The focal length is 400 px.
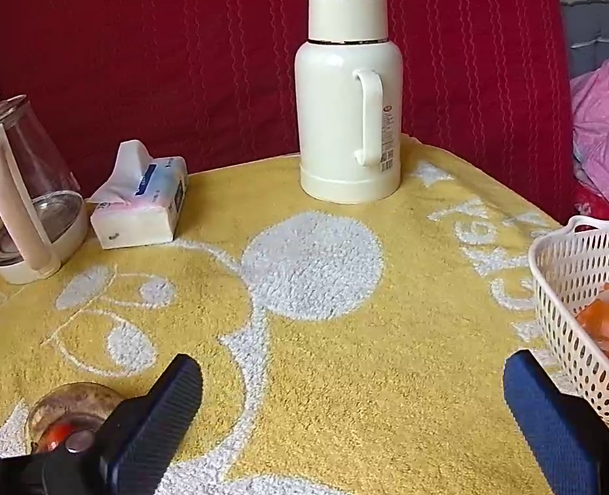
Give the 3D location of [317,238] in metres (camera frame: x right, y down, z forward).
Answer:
(0.013, -0.009, 0.401)

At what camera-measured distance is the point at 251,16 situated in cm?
82.5

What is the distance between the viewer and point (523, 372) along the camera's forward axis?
0.09 metres

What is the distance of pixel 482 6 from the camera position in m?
0.88

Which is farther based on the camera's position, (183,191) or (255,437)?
(183,191)

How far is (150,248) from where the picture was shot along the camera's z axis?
16.41 inches

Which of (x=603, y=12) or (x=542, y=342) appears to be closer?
(x=542, y=342)

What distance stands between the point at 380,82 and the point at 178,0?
27.57 inches

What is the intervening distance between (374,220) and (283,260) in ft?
0.35

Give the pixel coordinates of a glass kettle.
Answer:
[13,199]

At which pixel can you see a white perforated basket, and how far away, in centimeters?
(566, 264), 26.9 centimeters

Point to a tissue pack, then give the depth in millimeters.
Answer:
[141,199], 409 millimeters

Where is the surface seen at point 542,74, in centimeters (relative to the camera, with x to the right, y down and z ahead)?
(68.8, -51.7, 95.8)

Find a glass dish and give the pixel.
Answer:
(72, 399)

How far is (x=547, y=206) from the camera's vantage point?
1.09m

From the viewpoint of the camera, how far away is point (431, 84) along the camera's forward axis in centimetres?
93.6

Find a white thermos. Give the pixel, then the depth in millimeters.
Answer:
(350,101), 389 millimeters

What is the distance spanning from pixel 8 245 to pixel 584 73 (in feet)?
5.68

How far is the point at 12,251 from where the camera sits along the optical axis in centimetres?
36.7

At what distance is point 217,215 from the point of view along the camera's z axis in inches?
18.15

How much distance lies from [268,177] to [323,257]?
0.634 ft

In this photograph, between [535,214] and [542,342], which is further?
[535,214]
